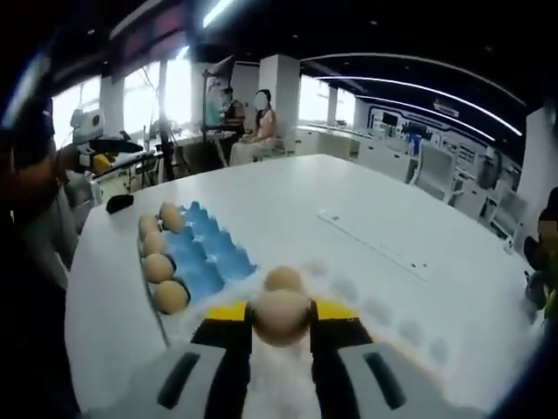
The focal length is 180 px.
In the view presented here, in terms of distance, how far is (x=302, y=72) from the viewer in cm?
451.7

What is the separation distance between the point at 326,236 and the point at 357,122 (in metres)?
7.296

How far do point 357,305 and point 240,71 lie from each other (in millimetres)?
5367

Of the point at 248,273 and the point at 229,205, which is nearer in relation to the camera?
the point at 248,273

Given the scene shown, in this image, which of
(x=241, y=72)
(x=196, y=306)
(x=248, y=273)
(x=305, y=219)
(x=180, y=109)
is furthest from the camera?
(x=241, y=72)

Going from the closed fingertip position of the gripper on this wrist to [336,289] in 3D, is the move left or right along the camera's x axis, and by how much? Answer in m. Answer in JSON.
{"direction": "right", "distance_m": 0.060}

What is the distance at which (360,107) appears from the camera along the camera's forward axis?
19.022 ft

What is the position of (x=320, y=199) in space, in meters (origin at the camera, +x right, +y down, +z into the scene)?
(0.105, -0.042, 0.491)

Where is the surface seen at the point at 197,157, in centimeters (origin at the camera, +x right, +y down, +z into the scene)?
(-104.5, -71.2, 203.1)

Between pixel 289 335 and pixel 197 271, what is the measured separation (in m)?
0.169

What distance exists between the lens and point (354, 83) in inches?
190.23

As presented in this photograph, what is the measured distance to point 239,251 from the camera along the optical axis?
0.839 feet

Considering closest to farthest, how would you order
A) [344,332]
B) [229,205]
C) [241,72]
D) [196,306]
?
1. [344,332]
2. [196,306]
3. [229,205]
4. [241,72]

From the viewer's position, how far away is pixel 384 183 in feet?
2.216

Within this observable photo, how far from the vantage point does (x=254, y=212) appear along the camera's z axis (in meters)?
0.410

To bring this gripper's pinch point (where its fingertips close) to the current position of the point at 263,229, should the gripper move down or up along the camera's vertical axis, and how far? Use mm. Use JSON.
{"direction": "up", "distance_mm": 28}

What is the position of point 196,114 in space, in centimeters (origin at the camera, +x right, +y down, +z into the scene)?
(-204.9, -241.3, 360.1)

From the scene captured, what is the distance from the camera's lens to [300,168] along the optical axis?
731 mm

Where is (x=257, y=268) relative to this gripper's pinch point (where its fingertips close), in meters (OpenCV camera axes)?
(-0.042, 0.013, 0.100)

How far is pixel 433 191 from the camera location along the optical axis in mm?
1318

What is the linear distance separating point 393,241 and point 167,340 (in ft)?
1.411

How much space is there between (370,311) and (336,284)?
61mm

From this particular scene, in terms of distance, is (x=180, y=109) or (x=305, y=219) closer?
(x=305, y=219)

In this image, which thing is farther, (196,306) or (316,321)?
(196,306)

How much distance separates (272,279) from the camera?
0.193 meters

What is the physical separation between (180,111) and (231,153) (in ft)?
8.595

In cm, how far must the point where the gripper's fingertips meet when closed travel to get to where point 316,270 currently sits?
12.5
